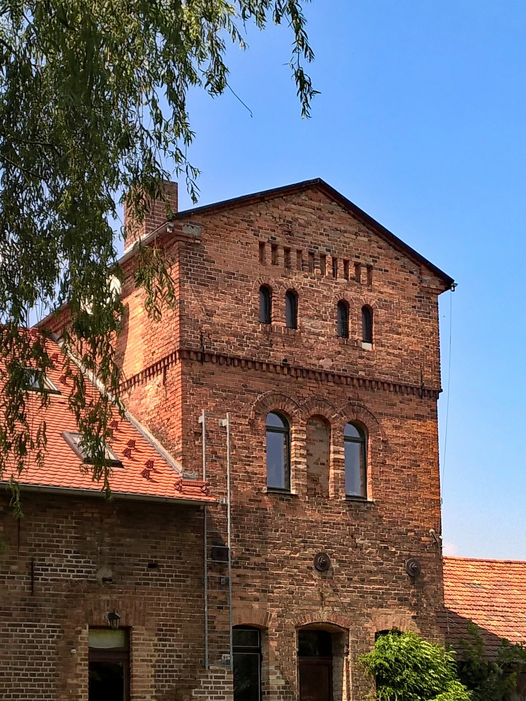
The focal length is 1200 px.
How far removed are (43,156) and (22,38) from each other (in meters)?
1.22

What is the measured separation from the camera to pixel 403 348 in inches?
929

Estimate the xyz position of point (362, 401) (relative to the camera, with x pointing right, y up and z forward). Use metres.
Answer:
(1.89, -0.97, 22.75)

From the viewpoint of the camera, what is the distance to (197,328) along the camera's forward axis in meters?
21.2

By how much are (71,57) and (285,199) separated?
11121 millimetres

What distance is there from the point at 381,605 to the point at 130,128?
12.0 meters

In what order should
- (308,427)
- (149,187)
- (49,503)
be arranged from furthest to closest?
(308,427), (49,503), (149,187)

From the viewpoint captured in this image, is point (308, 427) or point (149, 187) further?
point (308, 427)

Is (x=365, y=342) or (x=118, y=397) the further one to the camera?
(x=365, y=342)

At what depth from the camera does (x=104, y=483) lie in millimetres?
13383

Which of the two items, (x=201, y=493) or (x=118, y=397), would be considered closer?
(x=118, y=397)

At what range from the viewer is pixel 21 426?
57.3ft

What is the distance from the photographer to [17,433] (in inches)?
513

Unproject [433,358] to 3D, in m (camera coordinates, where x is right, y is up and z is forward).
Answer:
(3.40, -0.16, 24.00)

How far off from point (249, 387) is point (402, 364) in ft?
11.8

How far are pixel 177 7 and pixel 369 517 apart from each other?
1205cm

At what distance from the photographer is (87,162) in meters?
12.4

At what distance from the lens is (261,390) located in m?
21.6

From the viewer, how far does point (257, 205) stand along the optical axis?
22.4 meters

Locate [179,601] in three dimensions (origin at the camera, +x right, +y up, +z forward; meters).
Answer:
(-1.36, -4.09, 19.64)

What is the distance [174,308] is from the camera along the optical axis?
20.7m

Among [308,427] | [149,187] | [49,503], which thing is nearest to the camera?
[149,187]

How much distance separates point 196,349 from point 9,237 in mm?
8653
